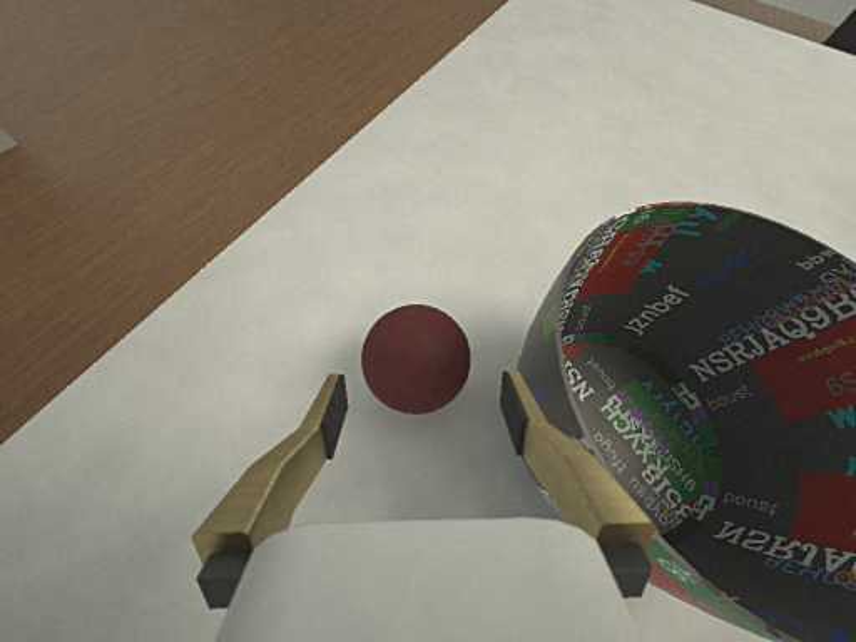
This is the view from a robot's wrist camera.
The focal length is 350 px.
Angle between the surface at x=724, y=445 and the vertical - 20°
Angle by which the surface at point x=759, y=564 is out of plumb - 13°
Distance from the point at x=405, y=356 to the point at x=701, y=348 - 212 millimetres
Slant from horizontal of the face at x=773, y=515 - 76°
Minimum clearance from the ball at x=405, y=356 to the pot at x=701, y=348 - 28 millimetres
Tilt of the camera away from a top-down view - 28°
